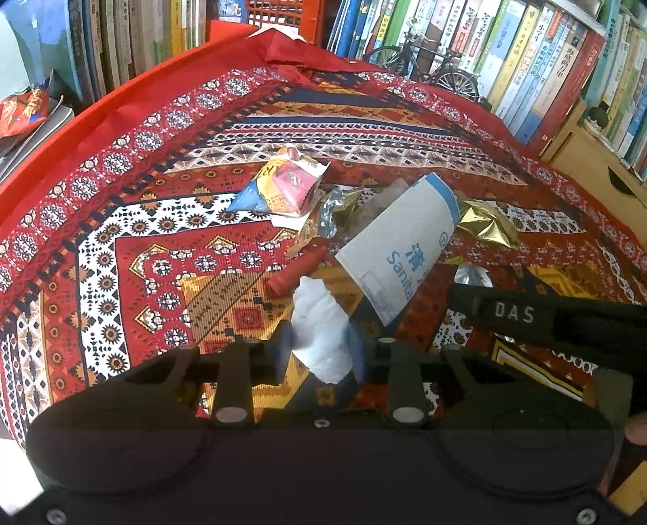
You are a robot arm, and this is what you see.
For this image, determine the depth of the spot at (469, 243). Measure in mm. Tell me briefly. Depth: 240 mm.
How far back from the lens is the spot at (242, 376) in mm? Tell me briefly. Its depth is about 76 mm.
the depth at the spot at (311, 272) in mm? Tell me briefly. 206 mm.
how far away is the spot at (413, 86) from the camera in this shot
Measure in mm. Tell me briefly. I'd estimate 349 mm.
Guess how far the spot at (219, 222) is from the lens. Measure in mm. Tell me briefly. Somewhere near 219 mm.
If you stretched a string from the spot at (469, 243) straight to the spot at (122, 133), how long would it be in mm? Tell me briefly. I'd say 343 mm.
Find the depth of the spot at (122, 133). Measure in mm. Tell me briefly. The spot at (122, 133) sits about 233 mm away.
